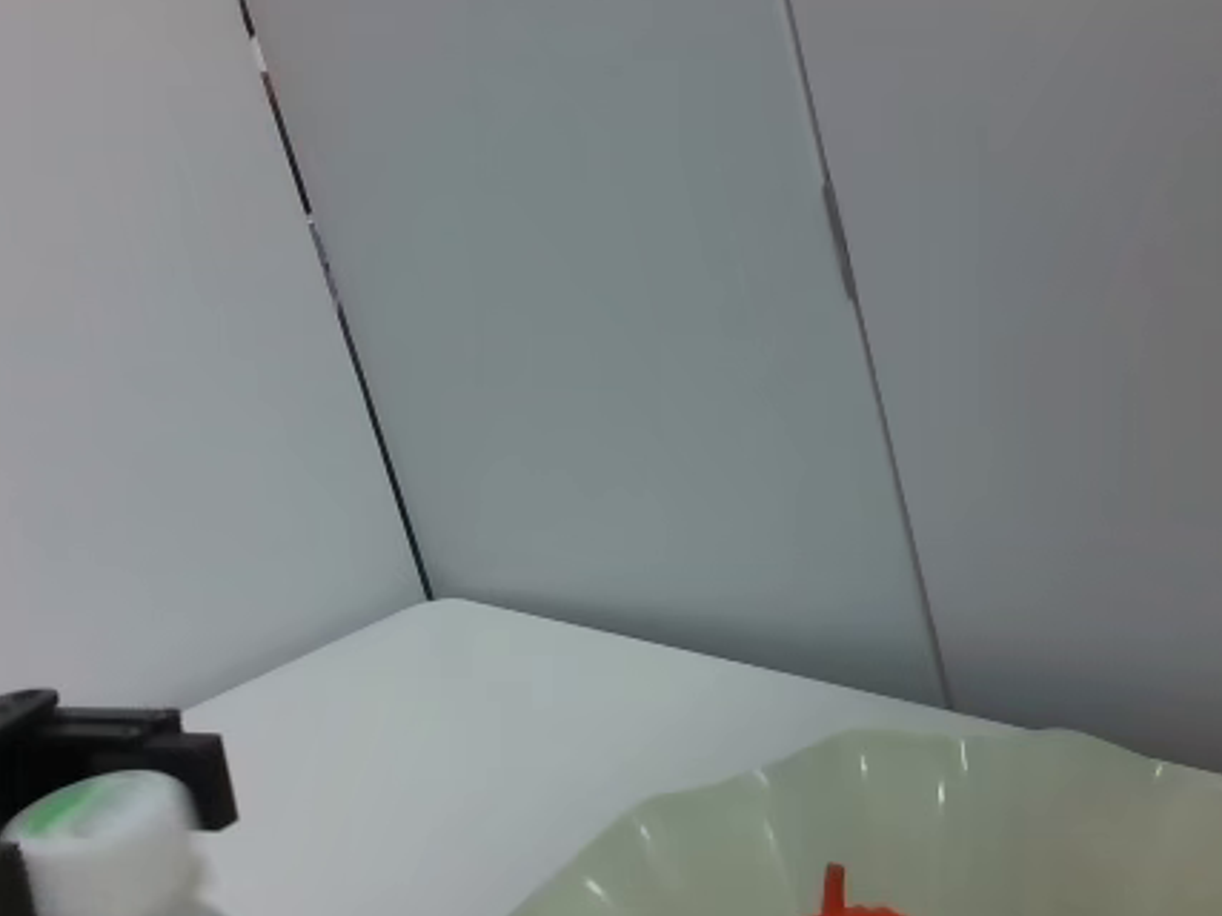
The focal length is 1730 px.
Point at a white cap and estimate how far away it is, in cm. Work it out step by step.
Pixel: (104, 845)
Endpoints: (29, 881), (190, 821)
Span in pixels = √((190 − 29)² + (881 − 821)²) = 172 px
Actual span ≈ 3.1 cm
Depth = focal length × actual span ÷ span in pixels = 1730 × 3.1 ÷ 172 = 31.2 cm
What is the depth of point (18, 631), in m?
0.891
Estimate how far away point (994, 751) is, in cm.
53.4
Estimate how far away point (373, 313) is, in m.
0.963
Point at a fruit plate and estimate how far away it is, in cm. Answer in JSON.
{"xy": [1091, 871], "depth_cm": 49.9}
